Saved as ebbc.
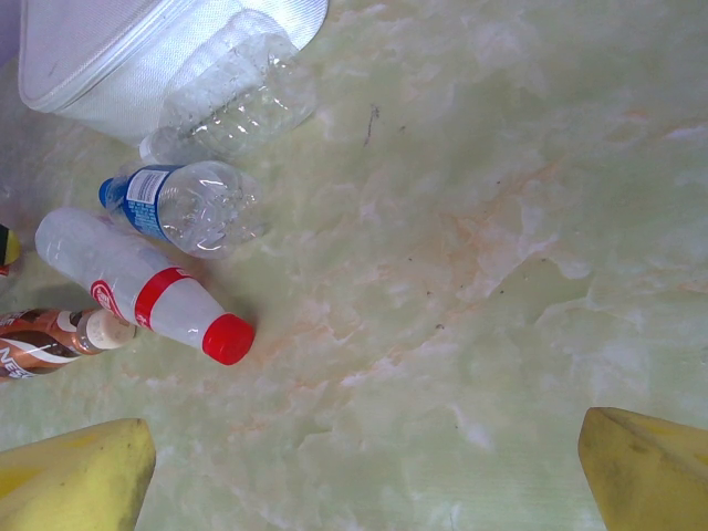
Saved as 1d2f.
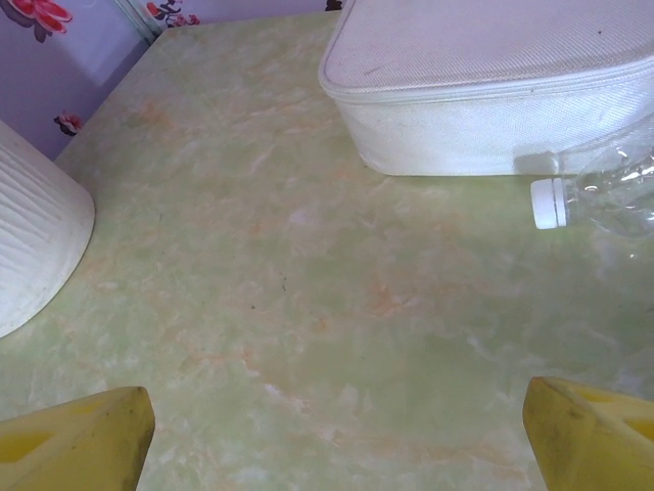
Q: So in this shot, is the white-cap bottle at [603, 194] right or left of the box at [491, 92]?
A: right
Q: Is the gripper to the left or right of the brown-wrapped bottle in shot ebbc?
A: right
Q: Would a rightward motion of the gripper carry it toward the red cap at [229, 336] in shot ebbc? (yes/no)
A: No.
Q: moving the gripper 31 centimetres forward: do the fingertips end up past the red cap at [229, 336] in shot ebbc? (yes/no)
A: Yes.
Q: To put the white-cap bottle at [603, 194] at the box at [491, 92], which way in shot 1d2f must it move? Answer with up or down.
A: up
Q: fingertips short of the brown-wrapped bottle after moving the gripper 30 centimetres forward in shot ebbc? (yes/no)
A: No.
